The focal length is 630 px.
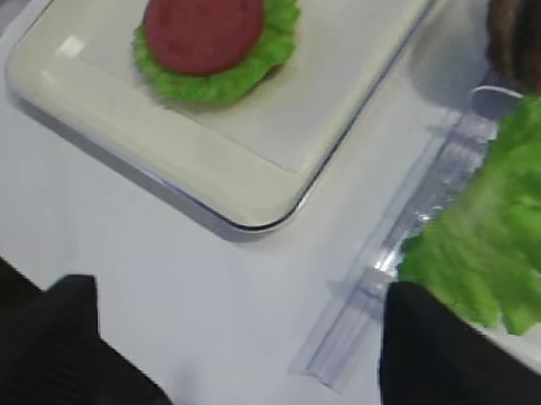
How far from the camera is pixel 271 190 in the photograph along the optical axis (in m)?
0.383

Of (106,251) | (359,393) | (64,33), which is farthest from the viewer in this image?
(64,33)

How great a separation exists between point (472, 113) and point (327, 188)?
9.3 centimetres

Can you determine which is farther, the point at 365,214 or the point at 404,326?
the point at 365,214

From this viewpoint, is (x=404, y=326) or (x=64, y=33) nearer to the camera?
(x=404, y=326)

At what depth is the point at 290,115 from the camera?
0.398 metres

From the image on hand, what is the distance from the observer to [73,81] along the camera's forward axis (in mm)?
459

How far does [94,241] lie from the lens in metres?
0.407

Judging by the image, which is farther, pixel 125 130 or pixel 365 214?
pixel 125 130

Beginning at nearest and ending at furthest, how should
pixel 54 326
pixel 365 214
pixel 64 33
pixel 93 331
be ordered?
pixel 54 326 < pixel 93 331 < pixel 365 214 < pixel 64 33

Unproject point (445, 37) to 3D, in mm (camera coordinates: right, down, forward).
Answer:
(107, -102, 394)

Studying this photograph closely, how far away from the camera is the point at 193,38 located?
1.325ft

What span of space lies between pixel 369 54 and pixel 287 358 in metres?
0.193

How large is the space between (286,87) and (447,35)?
10.4 centimetres

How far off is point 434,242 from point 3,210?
0.292 metres

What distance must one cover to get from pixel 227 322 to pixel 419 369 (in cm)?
26.9

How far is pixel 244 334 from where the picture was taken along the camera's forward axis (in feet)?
1.174

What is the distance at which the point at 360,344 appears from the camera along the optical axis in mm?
338

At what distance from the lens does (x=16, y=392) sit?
0.082 m

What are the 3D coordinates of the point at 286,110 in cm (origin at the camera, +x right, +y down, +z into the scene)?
(1.0, -5.9, 40.1)

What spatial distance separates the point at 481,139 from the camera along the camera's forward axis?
362mm

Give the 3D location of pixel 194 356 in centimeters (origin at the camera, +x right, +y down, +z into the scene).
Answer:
(-4.3, 8.6, 36.1)

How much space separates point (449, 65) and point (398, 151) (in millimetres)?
63
